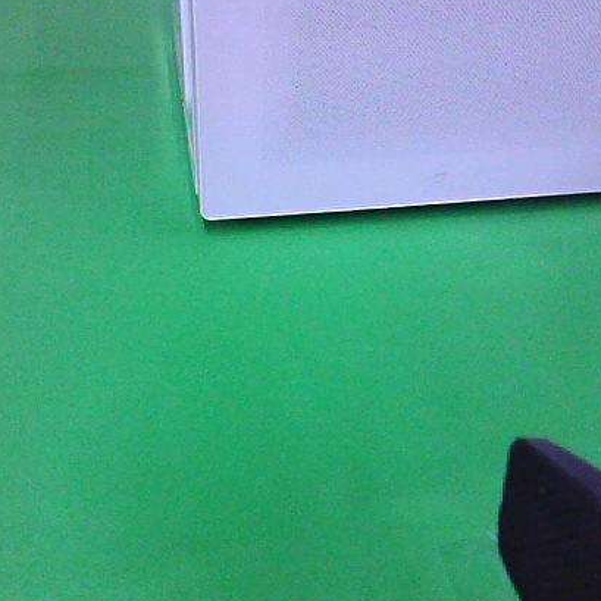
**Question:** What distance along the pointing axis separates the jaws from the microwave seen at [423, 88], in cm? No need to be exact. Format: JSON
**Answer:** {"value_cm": 39}

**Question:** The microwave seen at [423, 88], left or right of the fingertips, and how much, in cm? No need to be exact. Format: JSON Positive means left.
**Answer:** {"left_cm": -13}

